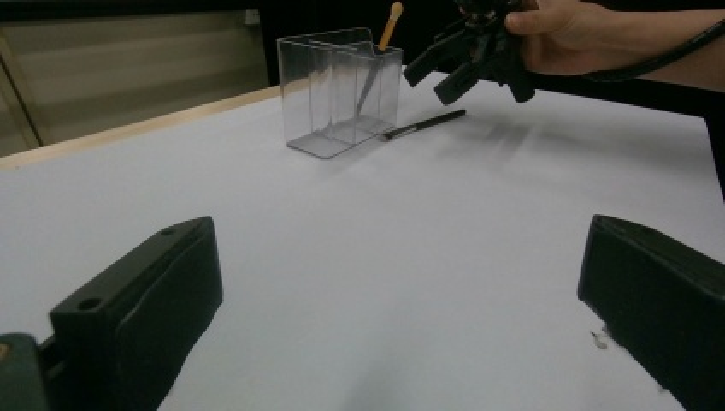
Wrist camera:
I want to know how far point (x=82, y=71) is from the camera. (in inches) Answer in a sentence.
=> Point (x=82, y=71) appears at a camera distance of 47.9 inches.
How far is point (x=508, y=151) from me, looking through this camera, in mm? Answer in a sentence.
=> From where the picture was taken, point (x=508, y=151) is about 389 millimetres away.
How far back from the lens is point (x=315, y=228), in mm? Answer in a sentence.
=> The depth of point (x=315, y=228) is 262 millimetres.
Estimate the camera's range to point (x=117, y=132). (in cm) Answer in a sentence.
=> The camera is separated from point (x=117, y=132) by 43.3 centimetres.
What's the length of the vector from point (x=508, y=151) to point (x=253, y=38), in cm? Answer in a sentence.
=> The distance separating point (x=508, y=151) and point (x=253, y=38) is roughly 158.1 centimetres.
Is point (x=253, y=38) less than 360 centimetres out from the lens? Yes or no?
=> Yes.
